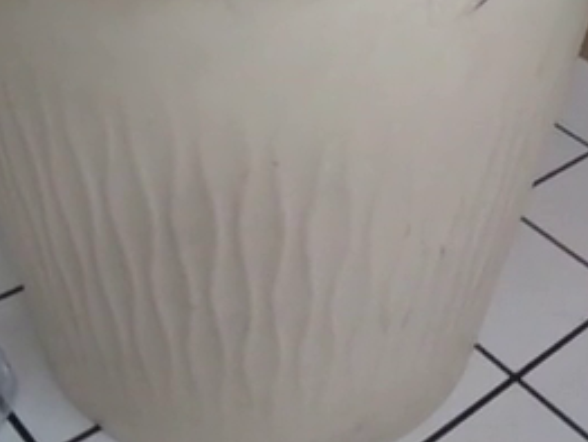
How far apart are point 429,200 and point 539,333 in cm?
20.3

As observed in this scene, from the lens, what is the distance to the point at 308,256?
29.1cm

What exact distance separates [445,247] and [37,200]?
0.14m

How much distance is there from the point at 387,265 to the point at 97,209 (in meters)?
0.10

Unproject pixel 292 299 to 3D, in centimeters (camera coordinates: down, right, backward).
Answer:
(2.7, 0.0, -30.6)

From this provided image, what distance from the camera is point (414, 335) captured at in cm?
34.5

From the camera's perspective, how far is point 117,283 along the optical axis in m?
0.32

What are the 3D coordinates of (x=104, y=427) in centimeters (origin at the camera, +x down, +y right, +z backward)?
(9.1, -8.2, -40.4)

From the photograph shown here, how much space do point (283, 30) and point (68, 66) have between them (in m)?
0.06

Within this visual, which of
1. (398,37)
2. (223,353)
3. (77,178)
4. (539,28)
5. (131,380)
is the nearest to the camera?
(398,37)

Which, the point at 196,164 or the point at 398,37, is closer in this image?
the point at 398,37

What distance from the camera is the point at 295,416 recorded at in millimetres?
357

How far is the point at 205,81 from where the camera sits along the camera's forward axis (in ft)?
0.80

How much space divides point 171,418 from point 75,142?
13.8 cm

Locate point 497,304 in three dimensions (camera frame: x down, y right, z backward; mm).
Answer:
(46, 111, -477)

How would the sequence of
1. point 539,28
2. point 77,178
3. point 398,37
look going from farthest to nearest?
point 77,178, point 539,28, point 398,37

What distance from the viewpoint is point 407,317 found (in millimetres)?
333

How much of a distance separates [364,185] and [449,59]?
0.157ft

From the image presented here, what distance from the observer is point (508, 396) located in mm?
427

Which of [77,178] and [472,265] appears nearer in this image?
[77,178]

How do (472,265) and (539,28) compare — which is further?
(472,265)

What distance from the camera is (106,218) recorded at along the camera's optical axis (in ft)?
0.97

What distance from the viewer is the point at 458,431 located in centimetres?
41.0
